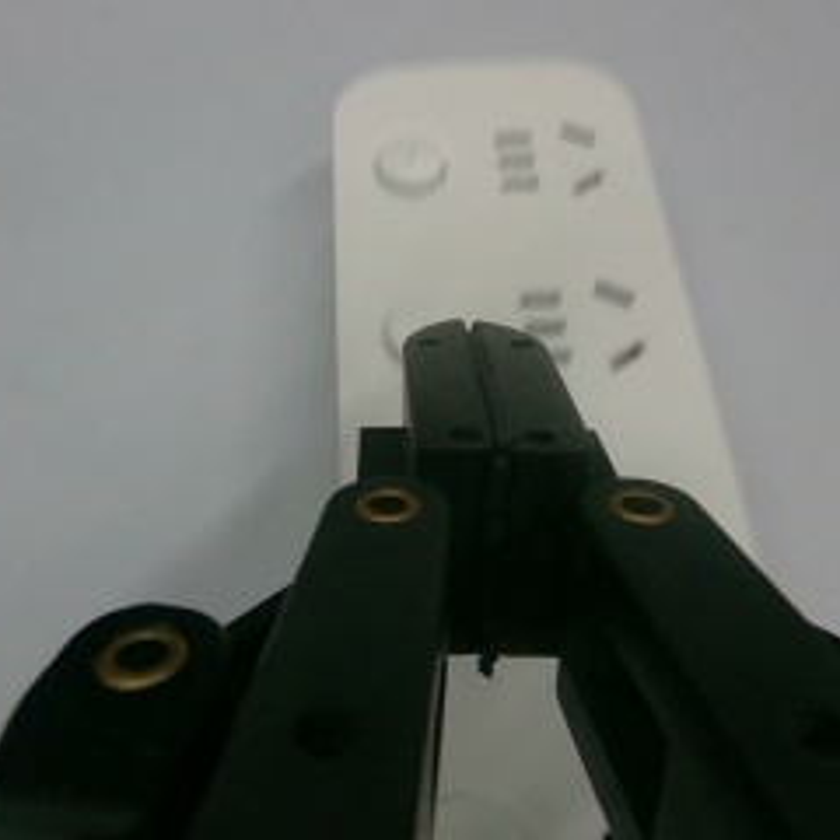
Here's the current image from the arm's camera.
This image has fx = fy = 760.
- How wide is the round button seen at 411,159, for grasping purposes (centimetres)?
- about 1.5 centimetres
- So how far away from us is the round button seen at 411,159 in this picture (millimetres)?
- about 164 millimetres
